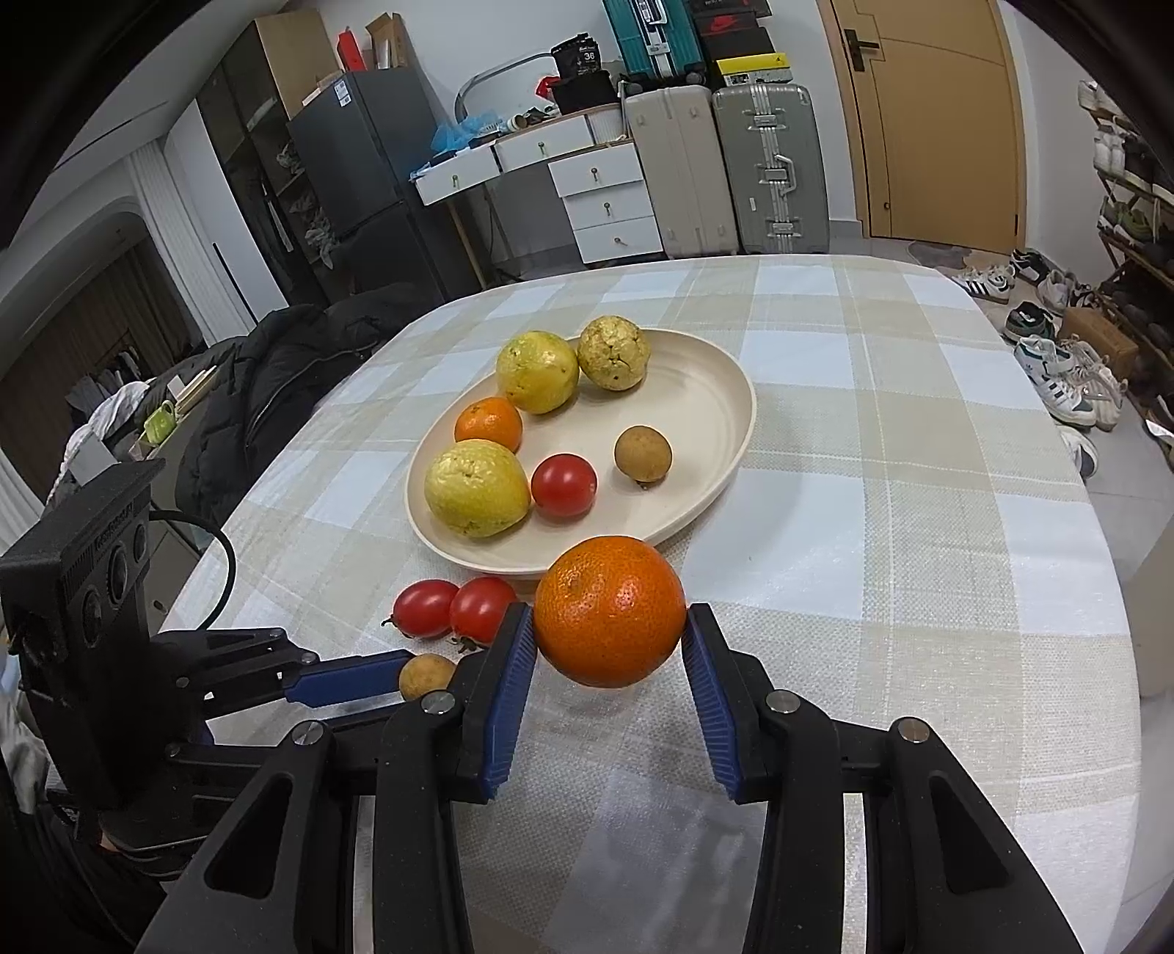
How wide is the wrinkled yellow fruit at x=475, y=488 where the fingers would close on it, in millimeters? About 49 millimeters
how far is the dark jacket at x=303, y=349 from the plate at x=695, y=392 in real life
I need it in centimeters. About 83 centimeters
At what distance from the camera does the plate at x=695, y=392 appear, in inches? About 11 inches
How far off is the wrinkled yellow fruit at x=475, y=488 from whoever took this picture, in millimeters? About 206 millimeters
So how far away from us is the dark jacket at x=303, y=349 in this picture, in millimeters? About 710 millimeters
